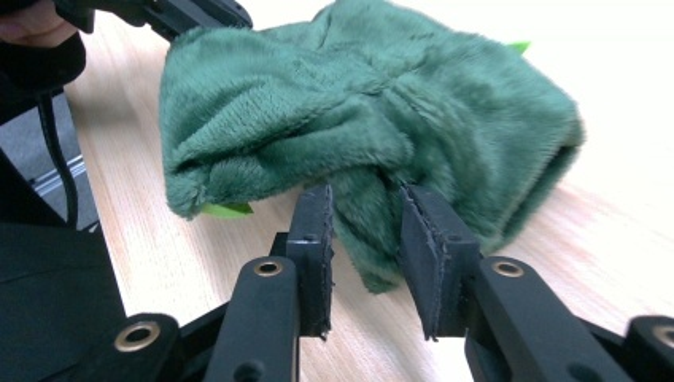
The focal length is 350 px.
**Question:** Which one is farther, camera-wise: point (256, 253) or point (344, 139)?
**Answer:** Point (256, 253).

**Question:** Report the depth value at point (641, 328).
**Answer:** 2.2 inches.

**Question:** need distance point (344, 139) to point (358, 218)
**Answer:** 1.1 inches.

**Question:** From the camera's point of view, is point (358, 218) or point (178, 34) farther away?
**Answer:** Point (178, 34).

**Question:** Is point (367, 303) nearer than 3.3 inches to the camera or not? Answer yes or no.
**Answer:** No.

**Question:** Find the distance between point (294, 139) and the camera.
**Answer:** 4.7 inches.

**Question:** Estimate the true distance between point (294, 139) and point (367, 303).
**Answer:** 3.0 inches.

